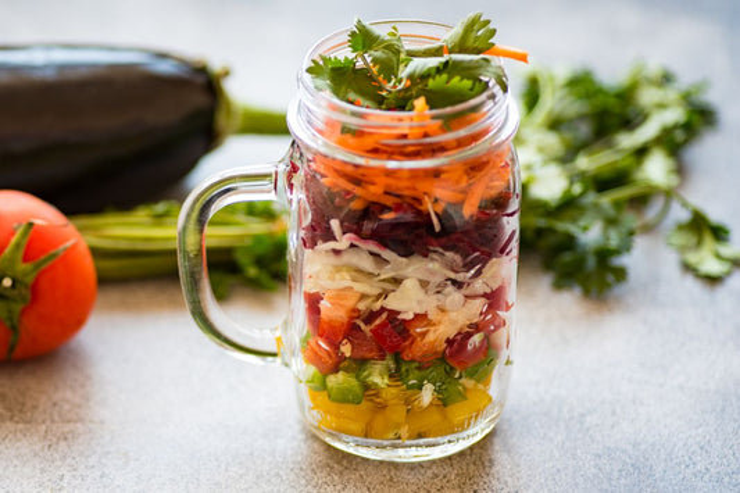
Can you estimate how wide the mason jar actually is? (in meters) Roughly is fine.

0.10 m

Judging by the image, how wide do you think the parsley bunch at [611, 174] is? (in meters) Roughly is fine.

0.09 m

What is the true length of the yellow bell pepper piece at [342, 414], not its size in pixels? (in meters) Roughly is fine.

0.02 m

Give me the depth of the yellow bell pepper piece at [342, 414]. (in meters) Roughly is fine.

0.48 m

distance camera the parsley bunch at [611, 174]
(in meters) Roughly is fine.

0.62 m

